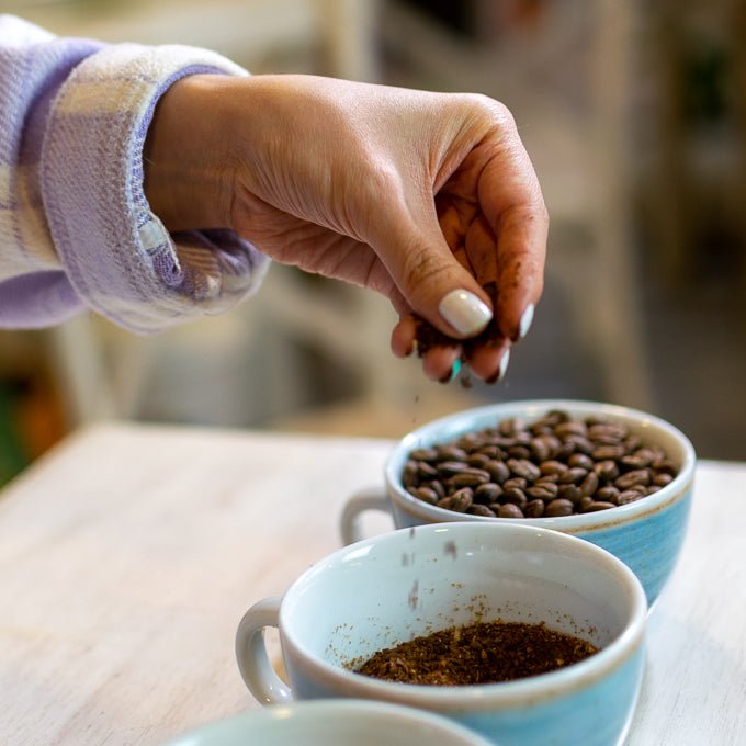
Prompt: How wide is the sweater cuff at [120, 204], so I know how far to open the claw? (Unit: centimeters)
Response: 10.2

Prompt: Give me a length estimate for the ceramic mug rim at [479, 692]. (Unit: centimeters)
Response: 9.5

Prompt: Please compute the straight-line distance between the ceramic mug rim at [479, 692] and the light blue cup at [607, 528]. (Unit: centimeters)
Response: 10.1

Prompt: What would a ruler say the light blue cup at [607, 528] is, lengthwise? (Unit: centimeters)
Response: 11.1

